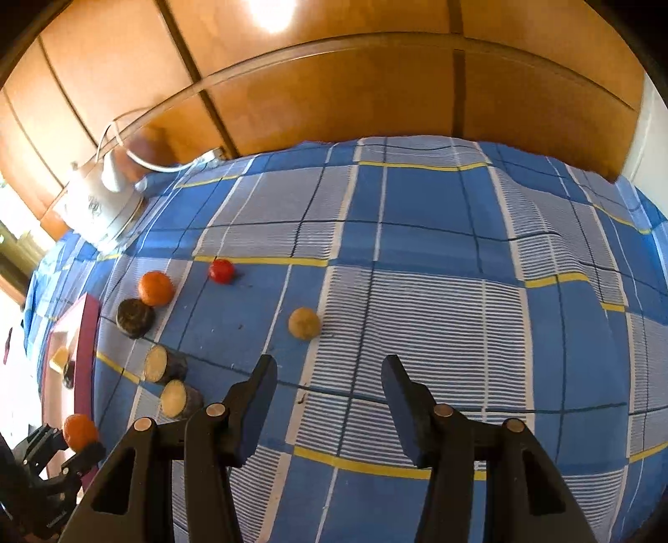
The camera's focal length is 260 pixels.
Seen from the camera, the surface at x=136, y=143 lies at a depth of 36.9 centimetres.
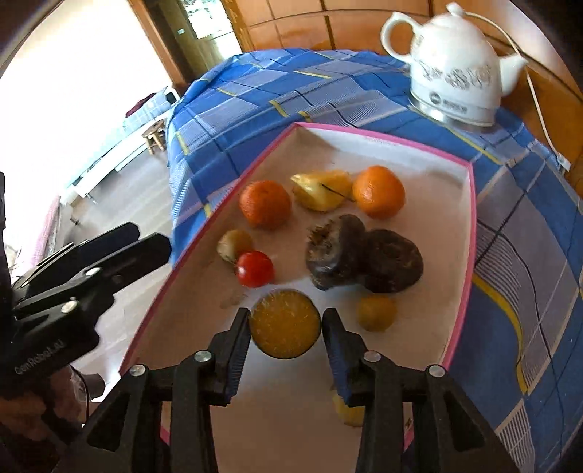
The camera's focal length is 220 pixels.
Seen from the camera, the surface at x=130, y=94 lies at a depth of 145.3 centimetres.
